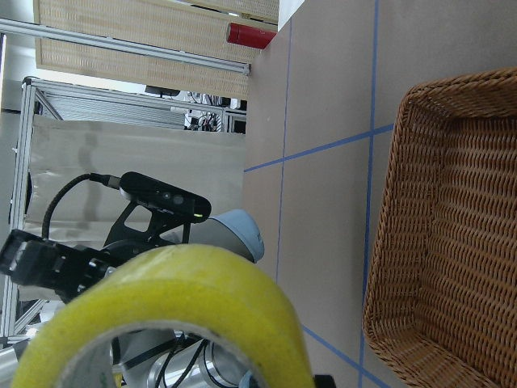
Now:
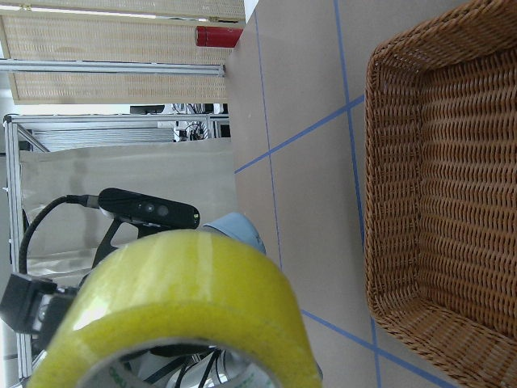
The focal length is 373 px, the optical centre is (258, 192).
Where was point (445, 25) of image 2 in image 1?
[485, 83]
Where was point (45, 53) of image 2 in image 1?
[75, 23]
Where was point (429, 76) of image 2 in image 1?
[458, 123]
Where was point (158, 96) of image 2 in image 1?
[178, 82]
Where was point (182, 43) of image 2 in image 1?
[211, 34]
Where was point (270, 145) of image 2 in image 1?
[285, 153]
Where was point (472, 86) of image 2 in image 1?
[499, 142]
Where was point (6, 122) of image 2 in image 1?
[26, 84]
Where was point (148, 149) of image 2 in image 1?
[160, 133]
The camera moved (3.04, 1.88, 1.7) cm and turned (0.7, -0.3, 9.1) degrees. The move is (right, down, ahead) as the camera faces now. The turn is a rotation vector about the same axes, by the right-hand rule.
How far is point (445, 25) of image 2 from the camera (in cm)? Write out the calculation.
In image 1: (485, 83)
Lens distortion: small
Corrected for the turn = (485, 83) rotated by (-0.7, 0.3, -9.1) degrees = (467, 53)
Disparity in y = 53 - 25 = 28 px
Pixels from centre = 53 - 192 = -139 px
Depth = (focal length * move down - pixels from centre * move ahead) / disparity = (373 * 1.88 - (-139) * 1.7) / 28 = (701.24 - (-236.3)) / 28 = 937.54 / 28 = 33.5 cm
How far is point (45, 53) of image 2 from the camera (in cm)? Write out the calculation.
In image 1: (75, 23)
Lens distortion: small
Corrected for the turn = (75, 23) rotated by (-0.7, 0.3, -9.1) degrees = (54, 59)
Disparity in x = 54 - 45 = 9 px, too small to triangulate
Depth by eye ~ 159.1 cm
